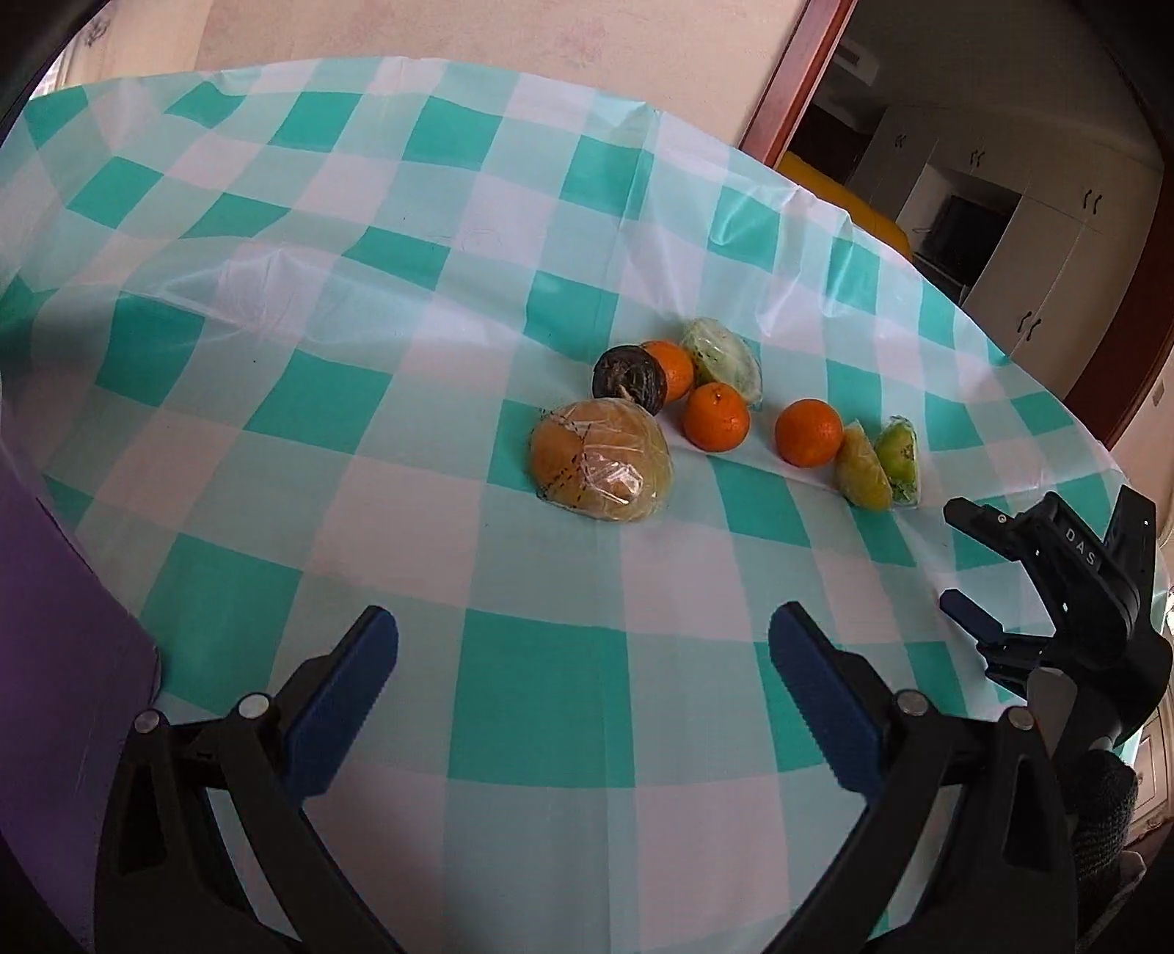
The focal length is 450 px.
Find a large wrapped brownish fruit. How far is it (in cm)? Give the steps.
Position in the image: (599, 461)
Endpoints: (530, 460), (671, 460)
Apparent size = 671 − 530 = 141 px
Physical size ≈ 6.0 cm
Depth = focal length × physical size / apparent size = 450 × 6.0 / 141 = 19.1 cm
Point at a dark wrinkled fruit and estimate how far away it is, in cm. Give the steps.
Position in the image: (629, 376)
Endpoints: (596, 366), (667, 386)
Apparent size = √((667 − 596)² + (386 − 366)²) = 74 px
Physical size ≈ 3.8 cm
Depth = focal length × physical size / apparent size = 450 × 3.8 / 74 = 23.1 cm
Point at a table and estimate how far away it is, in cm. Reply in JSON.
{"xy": [513, 705], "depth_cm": 12.6}
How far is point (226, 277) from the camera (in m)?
0.16
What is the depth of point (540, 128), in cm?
24.3
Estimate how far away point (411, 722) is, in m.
0.11
